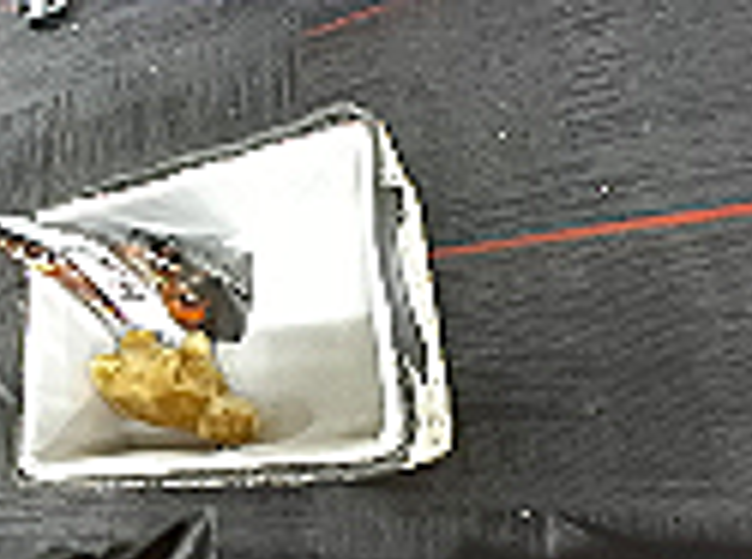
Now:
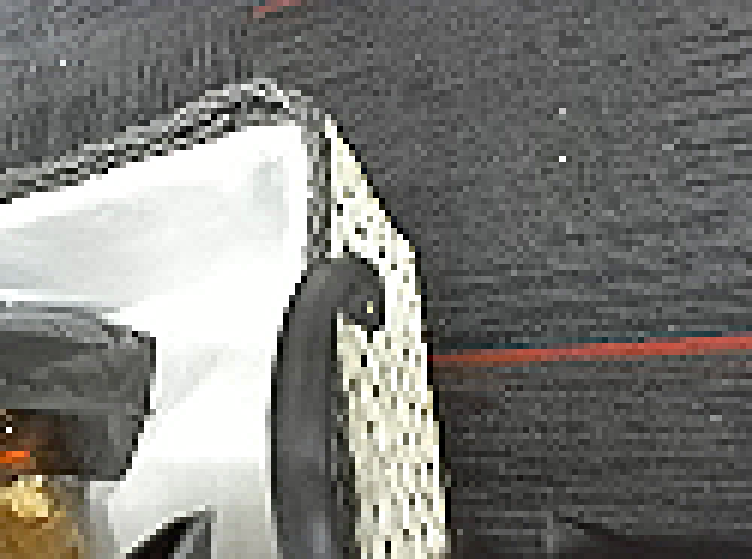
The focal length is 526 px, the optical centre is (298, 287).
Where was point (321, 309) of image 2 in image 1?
[388, 199]
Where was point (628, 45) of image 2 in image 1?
[540, 64]
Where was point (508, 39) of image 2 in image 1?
[470, 58]
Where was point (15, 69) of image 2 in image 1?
[110, 74]
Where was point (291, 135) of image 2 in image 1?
[362, 128]
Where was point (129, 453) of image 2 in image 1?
[242, 325]
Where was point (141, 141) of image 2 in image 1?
[280, 134]
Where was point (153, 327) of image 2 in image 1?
[252, 247]
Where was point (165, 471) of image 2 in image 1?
[267, 334]
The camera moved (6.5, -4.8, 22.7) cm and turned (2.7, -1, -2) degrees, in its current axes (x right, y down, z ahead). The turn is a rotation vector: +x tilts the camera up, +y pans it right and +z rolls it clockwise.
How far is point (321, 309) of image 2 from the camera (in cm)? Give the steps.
Match in image 1: (388, 199)
Lens distortion: small
Corrected for the turn = (388, 199) rotated by (-2.7, 1, 2) degrees = (399, 227)
Parallax in y = 227 - 309 = -82 px
Pixels from centre = 227 - 287 = -60 px
Depth = (focal length · move down - pixels from centre · move ahead) / parallax = (526 · (-4.8) - (-60) · 22.7) / (-82) = (-2524.8 - (-1362)) / (-82) = -1162.8 / (-82) = 14.2 cm
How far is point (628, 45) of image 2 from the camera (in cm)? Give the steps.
Match in image 1: (540, 64)
Lens distortion: small
Corrected for the turn = (540, 64) rotated by (-2.7, 1, 2) degrees = (554, 100)
Parallax in x = 554 - 628 = -74 px
Pixels from centre = 554 - 298 = 256 px
Depth = (focal length · move right - pixels from centre · move ahead) / parallax = (526 · 6.5 - 256 · 22.7) / (-74) = (3419 - 5811.2) / (-74) = -2392.2 / (-74) = 32.3 cm
